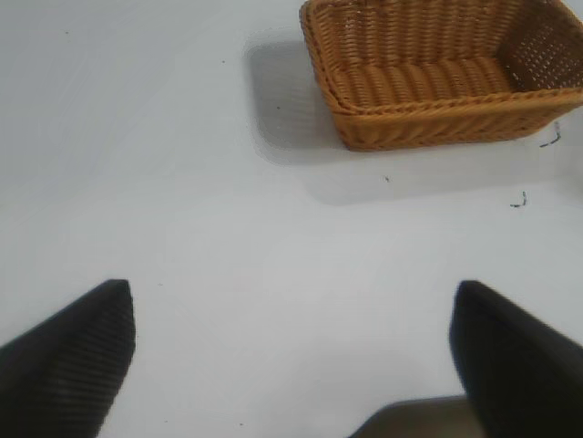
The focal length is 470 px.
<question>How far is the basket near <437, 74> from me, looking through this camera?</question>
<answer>about 50 cm</answer>
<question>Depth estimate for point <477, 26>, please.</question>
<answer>about 50 cm</answer>
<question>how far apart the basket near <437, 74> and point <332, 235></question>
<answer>about 23 cm</answer>
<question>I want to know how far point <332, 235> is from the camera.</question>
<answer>about 39 cm</answer>
